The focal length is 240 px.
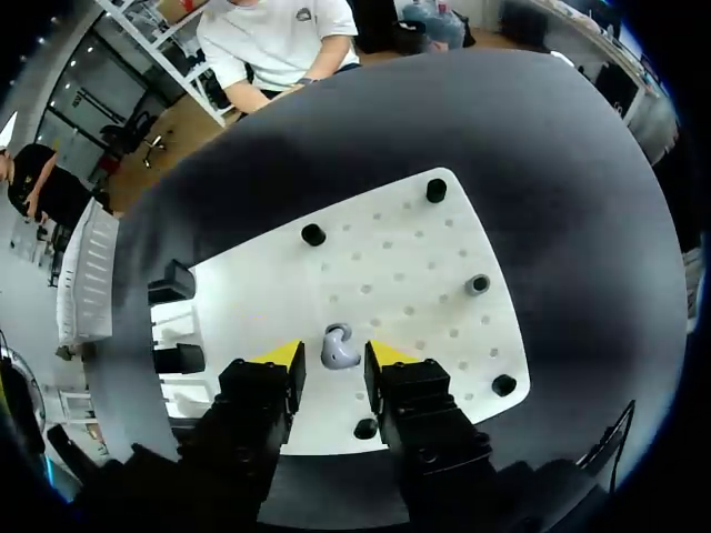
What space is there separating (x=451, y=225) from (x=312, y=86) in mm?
221

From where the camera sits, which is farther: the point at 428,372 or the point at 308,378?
the point at 308,378

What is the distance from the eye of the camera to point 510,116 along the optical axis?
14.1 centimetres

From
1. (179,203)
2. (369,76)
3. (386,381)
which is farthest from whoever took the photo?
(179,203)

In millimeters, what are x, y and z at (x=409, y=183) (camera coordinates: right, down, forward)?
(43, -49, 143)

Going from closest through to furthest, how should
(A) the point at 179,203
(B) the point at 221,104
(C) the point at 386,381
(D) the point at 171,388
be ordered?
(C) the point at 386,381
(D) the point at 171,388
(A) the point at 179,203
(B) the point at 221,104

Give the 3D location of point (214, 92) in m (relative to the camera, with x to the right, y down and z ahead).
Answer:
(-0.939, -1.225, 1.217)

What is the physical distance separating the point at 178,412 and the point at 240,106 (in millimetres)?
696

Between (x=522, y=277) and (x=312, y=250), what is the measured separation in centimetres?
13.5

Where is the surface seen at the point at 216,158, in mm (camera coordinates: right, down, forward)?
(-144, -115, 223)

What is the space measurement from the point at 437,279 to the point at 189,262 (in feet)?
0.687

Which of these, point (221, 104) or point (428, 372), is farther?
point (221, 104)

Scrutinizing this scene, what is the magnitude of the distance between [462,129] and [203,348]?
0.269 metres

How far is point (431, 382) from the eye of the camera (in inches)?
2.79

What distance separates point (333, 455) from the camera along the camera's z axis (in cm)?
11.3

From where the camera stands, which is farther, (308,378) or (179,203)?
(179,203)

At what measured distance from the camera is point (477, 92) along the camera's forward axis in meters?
0.156

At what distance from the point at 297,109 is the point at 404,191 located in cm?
15.6

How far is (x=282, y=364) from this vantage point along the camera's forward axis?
0.085 metres

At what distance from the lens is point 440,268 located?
0.125 m

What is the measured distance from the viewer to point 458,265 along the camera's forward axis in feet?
0.401

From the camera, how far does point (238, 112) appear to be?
1458 mm

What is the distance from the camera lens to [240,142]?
217 mm
